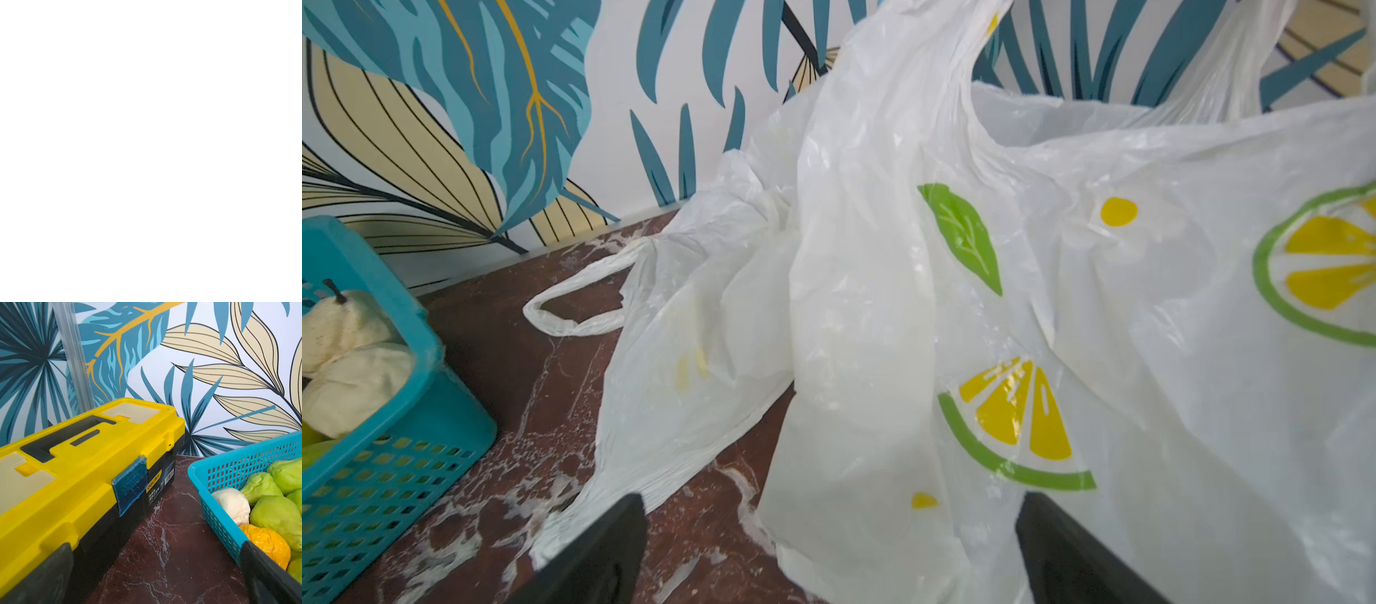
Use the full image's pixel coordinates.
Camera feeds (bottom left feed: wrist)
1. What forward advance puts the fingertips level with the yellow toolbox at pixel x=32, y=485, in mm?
About 76 mm along the axis.
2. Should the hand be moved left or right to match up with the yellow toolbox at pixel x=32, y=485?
Left!
